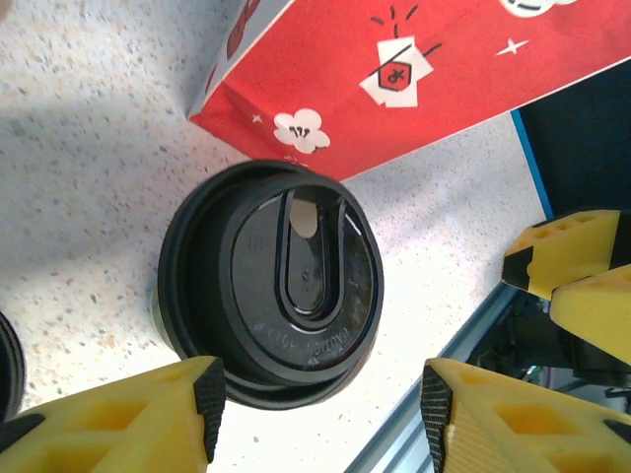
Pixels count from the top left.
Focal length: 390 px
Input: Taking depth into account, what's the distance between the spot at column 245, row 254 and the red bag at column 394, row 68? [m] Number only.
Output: 0.124
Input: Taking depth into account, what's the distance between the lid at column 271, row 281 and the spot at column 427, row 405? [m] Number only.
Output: 0.058
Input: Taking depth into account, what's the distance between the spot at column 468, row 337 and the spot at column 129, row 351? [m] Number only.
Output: 0.349
